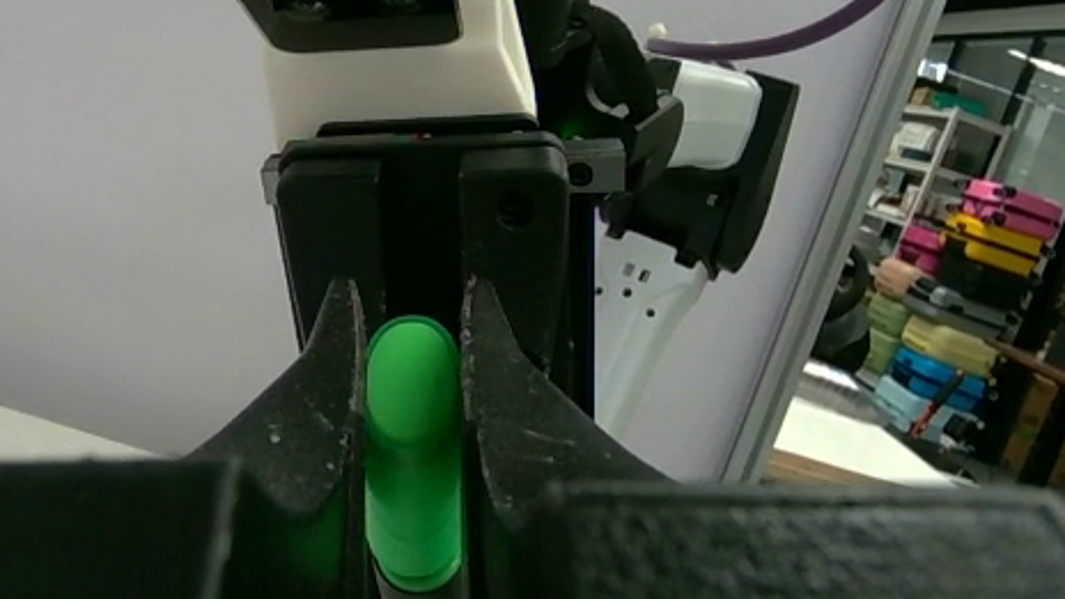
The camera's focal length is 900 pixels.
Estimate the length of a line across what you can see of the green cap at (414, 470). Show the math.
True size ≈ 4.3 cm
Edge pixels: (414, 317), (414, 590)
Size in pixels = 590 - 317 = 273 px
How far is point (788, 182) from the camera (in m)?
0.807
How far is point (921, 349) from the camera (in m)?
4.228
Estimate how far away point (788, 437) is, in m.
1.127
